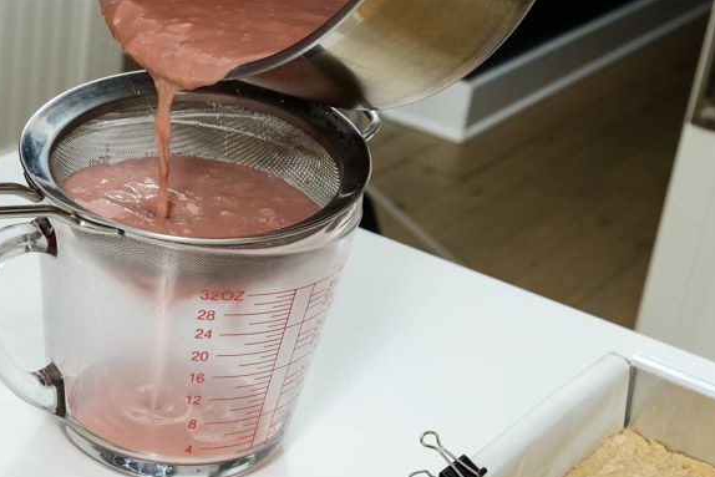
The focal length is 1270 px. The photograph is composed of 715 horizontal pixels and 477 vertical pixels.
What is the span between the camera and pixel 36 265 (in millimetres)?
1062

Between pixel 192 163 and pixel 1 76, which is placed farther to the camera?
pixel 1 76

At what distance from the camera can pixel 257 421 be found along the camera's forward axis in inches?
33.3

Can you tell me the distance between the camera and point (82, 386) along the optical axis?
826 millimetres

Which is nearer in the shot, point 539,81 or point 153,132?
point 153,132

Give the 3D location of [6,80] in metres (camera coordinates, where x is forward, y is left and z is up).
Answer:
(2.32, 0.65, 0.29)

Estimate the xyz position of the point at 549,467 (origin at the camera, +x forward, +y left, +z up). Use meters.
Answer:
(0.88, -0.13, -0.16)

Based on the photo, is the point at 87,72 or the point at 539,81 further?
the point at 539,81

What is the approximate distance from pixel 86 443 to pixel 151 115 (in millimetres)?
245

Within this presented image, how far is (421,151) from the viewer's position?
3.22 metres

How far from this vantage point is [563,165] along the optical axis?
10.7 ft

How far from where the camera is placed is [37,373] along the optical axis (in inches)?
32.6

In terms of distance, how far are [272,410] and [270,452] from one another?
0.04m

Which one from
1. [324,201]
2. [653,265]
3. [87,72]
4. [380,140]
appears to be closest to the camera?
[324,201]

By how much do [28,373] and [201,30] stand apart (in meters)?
0.26

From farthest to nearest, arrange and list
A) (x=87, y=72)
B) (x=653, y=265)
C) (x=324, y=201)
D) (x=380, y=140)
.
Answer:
(x=380, y=140) → (x=87, y=72) → (x=653, y=265) → (x=324, y=201)

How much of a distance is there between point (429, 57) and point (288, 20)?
4.0 inches

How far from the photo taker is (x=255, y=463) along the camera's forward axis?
0.87 m

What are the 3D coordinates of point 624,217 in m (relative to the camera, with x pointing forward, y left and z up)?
(3.08, -0.64, 0.05)

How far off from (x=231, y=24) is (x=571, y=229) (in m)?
2.19

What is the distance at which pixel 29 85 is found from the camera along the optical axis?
238 cm

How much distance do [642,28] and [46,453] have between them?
11.3 ft

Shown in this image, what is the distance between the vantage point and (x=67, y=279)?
30.9 inches
